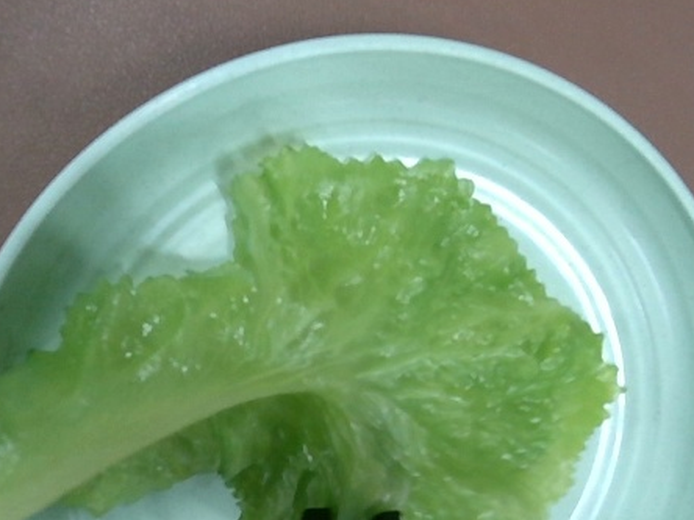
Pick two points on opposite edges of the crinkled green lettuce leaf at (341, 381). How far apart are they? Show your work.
Real span ≈ 13.6 cm
Edges: (15, 367), (615, 393)
Apparent span = √((615 - 15)² + (393 - 367)²) = 601 px
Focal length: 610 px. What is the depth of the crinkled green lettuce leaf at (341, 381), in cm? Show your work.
Depth = focal length × real span / apparent span = 610 × 13.6 / 601 = 13.8 cm
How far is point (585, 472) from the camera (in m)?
0.178
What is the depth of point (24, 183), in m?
0.142
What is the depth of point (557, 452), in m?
0.146
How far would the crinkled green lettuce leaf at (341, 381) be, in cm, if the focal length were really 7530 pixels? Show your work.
Depth = focal length × real span / apparent span = 7530 × 13.6 / 601 = 170.4 cm
